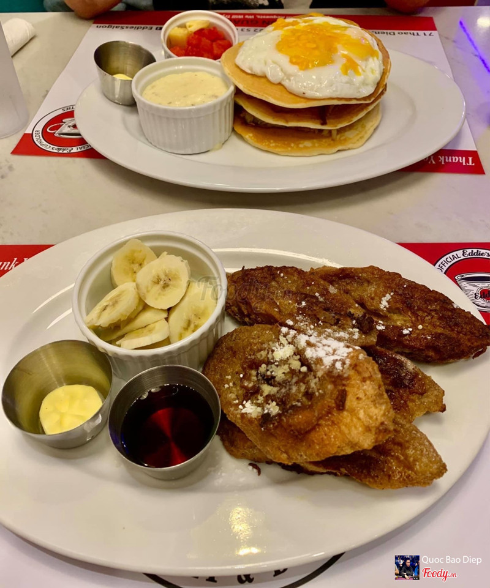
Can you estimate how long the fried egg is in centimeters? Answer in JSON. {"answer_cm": 11.4}
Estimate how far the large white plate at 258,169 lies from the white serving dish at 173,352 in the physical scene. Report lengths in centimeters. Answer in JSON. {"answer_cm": 19.9}
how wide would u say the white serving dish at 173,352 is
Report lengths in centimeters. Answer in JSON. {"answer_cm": 9.2}
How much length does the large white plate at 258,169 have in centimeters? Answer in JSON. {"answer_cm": 29.6}
